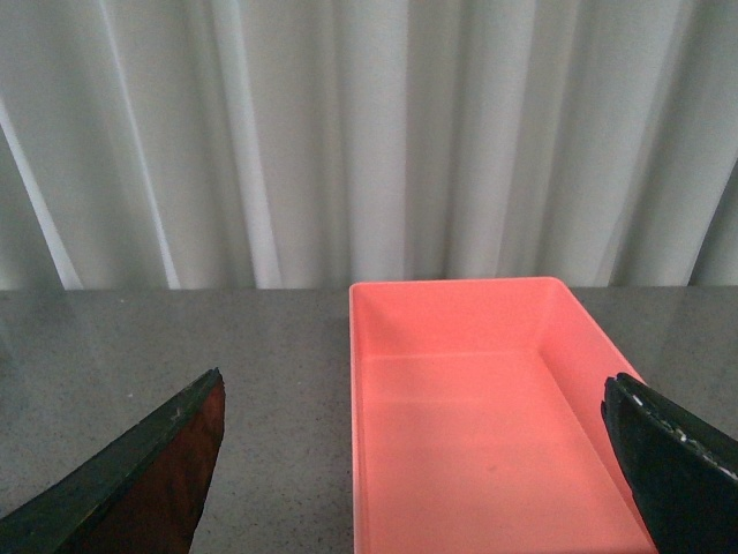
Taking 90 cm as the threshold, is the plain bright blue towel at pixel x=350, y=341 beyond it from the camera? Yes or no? No plain bright blue towel visible
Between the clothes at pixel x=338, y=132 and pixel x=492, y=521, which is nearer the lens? No clothes visible
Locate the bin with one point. x=486, y=403
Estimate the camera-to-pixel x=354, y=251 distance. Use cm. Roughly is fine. About 71 cm
